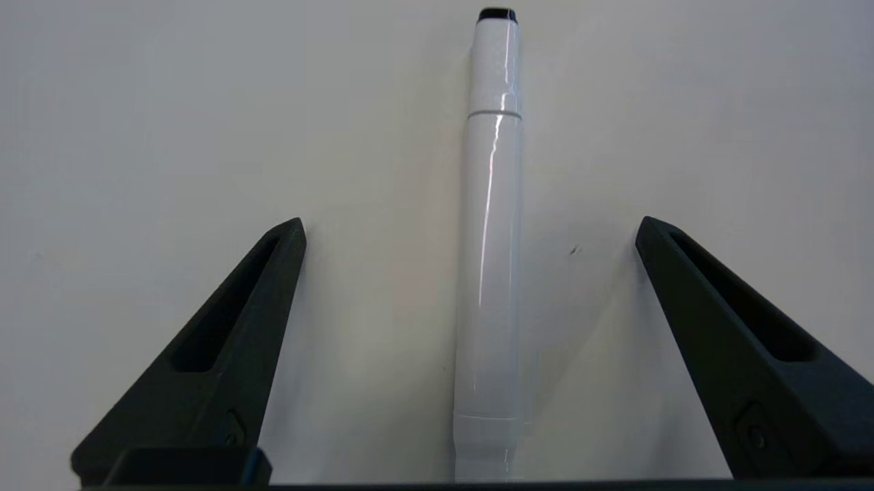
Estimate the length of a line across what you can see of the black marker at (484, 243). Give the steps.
Real size ≈ 1.6 cm
Edges: (460, 243), (519, 245)
Apparent size = √((519 − 460)² + (245 − 243)²) = 59 px
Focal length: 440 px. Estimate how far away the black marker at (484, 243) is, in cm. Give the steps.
Distance = focal length × real size / apparent size = 440 × 1.6 / 59 = 11.9 cm
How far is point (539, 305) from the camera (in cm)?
12.5
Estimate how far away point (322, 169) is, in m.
0.135
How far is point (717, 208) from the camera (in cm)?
13.1
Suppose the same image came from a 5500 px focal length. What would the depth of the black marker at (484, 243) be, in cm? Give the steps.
Distance = focal length × real size / apparent size = 5500 × 1.6 / 59 = 149.2 cm
